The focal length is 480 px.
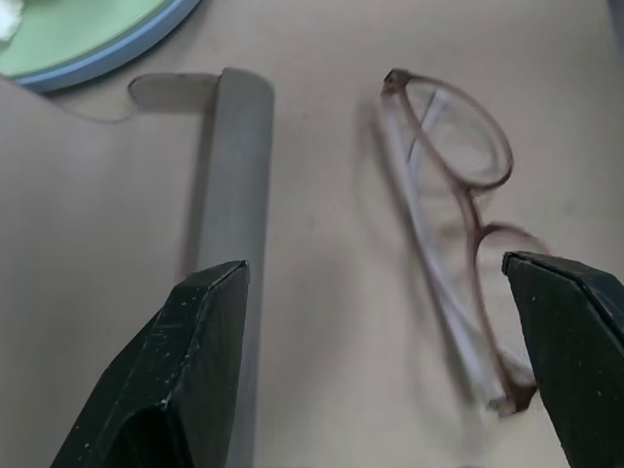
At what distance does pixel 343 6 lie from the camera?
220 mm

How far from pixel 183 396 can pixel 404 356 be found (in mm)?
118

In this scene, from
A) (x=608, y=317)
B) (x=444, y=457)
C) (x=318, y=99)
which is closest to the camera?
(x=608, y=317)

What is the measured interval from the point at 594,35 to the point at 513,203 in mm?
99

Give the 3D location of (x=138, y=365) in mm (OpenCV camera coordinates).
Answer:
(-23, 18, 66)

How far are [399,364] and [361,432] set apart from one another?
0.026 metres

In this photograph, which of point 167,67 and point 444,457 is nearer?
point 444,457

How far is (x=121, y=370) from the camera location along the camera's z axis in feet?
0.216

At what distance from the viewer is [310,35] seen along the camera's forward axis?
8.48 inches

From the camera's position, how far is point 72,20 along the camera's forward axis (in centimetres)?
21.5

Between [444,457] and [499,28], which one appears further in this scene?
[499,28]

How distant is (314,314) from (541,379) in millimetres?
96

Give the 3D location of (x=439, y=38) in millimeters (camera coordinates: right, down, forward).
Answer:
(57, -88, 208)

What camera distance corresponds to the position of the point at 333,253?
0.181 m

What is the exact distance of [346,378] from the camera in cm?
16.8

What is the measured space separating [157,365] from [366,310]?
0.116 m

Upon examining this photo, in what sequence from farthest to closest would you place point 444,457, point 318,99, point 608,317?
point 318,99 → point 444,457 → point 608,317

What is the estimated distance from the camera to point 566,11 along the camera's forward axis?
0.217 metres

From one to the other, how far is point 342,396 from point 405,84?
0.421 feet

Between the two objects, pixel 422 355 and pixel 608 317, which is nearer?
pixel 608 317

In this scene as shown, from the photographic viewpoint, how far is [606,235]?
0.576 ft

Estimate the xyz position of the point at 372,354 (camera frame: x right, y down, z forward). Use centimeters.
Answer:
(2.1, 4.2, 16.9)

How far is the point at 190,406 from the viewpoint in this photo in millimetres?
65
